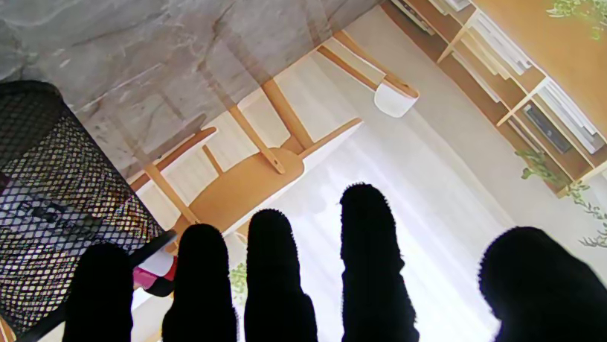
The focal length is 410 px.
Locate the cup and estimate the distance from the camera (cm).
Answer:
(18,197), 17.6 cm

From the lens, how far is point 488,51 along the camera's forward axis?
0.547 meters

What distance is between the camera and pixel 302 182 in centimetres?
48.1

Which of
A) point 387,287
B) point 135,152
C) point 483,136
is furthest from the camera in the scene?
point 483,136

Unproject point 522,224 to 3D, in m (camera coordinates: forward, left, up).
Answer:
(0.484, -0.262, -0.065)

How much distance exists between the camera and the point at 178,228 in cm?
46.7

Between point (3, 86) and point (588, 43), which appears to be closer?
point (3, 86)

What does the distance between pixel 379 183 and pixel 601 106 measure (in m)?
0.326

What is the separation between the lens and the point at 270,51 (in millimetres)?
411

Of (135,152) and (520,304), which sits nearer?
(520,304)

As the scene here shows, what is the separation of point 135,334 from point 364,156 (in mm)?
335

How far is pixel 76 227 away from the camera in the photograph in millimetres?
183

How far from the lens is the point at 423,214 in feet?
1.571

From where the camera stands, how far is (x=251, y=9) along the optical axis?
0.289 m

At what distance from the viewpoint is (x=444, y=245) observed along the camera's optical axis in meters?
0.470

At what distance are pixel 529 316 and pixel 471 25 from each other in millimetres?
571

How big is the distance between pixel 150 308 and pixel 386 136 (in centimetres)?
34.3

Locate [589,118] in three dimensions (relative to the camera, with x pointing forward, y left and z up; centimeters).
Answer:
(53.4, -37.2, 6.8)
